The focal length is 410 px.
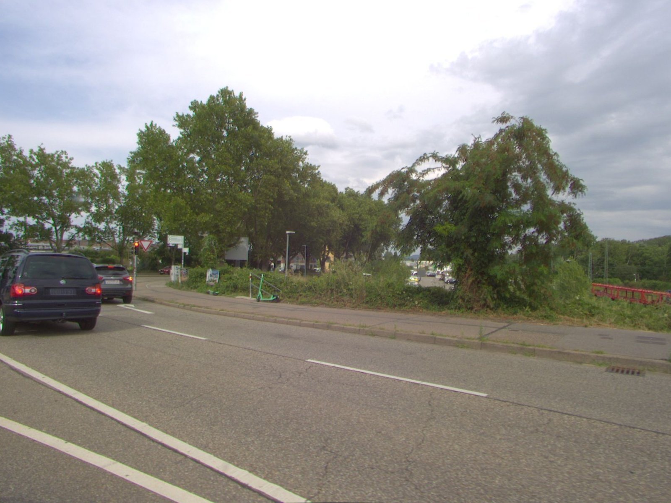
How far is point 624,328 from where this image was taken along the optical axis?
9787mm

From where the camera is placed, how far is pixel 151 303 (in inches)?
690

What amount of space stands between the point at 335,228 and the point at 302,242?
587 inches

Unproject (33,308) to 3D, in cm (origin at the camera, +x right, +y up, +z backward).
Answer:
(-602, -110, -816)

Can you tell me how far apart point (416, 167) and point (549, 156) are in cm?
347

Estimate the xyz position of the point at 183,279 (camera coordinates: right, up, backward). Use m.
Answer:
(-9.94, -1.75, -26.77)

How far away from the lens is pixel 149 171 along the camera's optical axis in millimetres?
42918

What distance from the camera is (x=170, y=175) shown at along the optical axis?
4382 cm

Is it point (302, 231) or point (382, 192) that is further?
point (302, 231)

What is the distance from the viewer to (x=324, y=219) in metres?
58.4

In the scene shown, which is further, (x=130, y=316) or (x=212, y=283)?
(x=212, y=283)

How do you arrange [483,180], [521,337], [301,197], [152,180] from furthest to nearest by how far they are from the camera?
[301,197] → [152,180] → [483,180] → [521,337]

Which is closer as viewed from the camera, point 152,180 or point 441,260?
point 441,260

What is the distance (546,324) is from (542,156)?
405 centimetres

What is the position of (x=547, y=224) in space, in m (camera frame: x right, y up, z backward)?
(5.71, 0.70, -11.17)

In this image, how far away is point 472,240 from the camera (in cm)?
1216

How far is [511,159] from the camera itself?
1004 cm

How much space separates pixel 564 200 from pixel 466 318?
4.27m

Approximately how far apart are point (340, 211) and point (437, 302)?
57.6 meters

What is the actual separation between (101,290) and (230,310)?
200 inches

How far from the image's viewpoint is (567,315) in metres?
11.1

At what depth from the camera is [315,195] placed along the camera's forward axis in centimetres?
6388

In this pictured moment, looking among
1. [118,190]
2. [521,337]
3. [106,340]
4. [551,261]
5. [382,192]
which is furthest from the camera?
[118,190]
